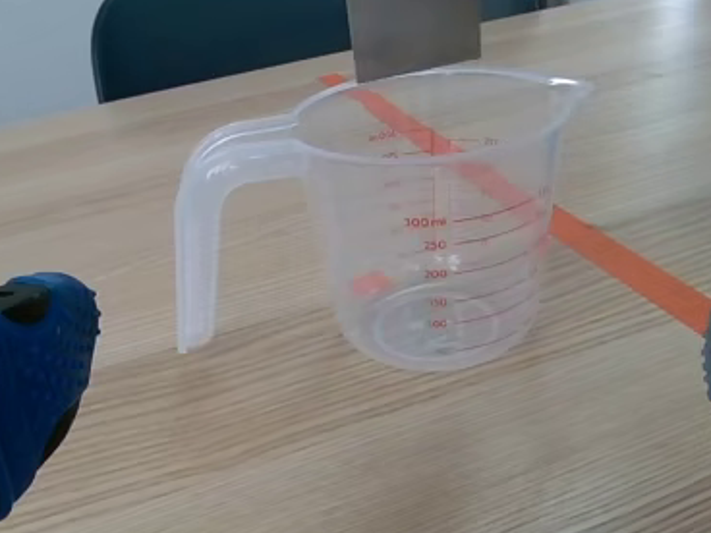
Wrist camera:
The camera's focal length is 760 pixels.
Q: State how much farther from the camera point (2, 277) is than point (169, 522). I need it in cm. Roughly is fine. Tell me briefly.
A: 15 centimetres more distance.
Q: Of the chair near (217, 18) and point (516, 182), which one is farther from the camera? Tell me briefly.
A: The chair near (217, 18), by depth.
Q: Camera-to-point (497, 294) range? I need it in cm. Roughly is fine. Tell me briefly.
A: Depth: 25 centimetres.
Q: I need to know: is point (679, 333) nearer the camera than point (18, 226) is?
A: yes
